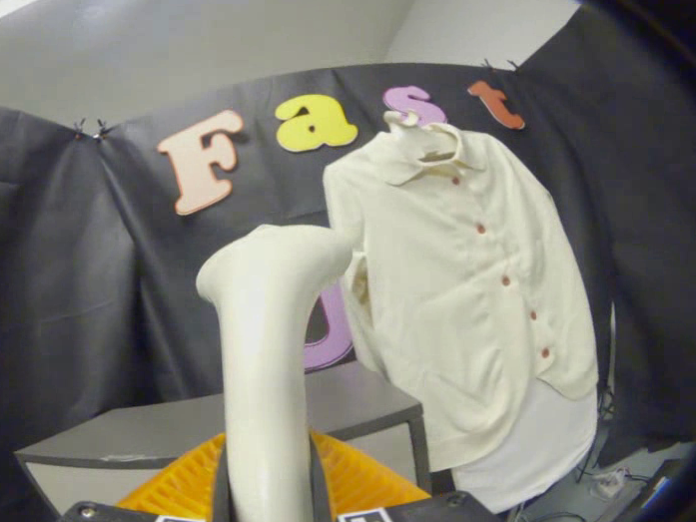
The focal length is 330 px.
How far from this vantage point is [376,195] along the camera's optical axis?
1.636 ft

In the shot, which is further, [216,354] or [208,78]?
[208,78]

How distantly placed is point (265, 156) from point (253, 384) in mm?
854

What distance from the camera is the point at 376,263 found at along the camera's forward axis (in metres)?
0.460

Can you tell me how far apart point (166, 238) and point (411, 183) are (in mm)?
628

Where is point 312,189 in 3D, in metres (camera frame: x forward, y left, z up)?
(0.835, 0.087, 0.216)

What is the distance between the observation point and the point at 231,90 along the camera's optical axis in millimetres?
916

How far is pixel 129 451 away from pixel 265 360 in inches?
11.59

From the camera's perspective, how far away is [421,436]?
0.888 ft

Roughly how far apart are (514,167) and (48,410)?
3.418 ft

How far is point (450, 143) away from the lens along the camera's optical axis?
56.5 centimetres

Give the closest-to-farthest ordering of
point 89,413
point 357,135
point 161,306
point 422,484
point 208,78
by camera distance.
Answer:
point 422,484 → point 89,413 → point 161,306 → point 357,135 → point 208,78

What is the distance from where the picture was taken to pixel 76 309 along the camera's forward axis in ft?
1.638

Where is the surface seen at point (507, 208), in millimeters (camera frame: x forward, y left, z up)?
(523, -285, 111)

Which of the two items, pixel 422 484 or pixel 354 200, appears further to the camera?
pixel 354 200

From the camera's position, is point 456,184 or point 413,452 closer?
point 413,452

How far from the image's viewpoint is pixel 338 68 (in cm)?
99.8

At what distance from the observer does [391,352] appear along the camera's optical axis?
425 millimetres

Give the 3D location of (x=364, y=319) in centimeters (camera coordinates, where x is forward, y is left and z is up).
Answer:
(45.3, -2.5, -9.3)

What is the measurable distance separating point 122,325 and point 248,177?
0.540 m

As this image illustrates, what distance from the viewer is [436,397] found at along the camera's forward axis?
0.396 meters

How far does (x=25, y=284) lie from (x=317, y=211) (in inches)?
27.89

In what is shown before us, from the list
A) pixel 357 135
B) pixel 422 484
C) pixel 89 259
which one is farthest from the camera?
pixel 357 135
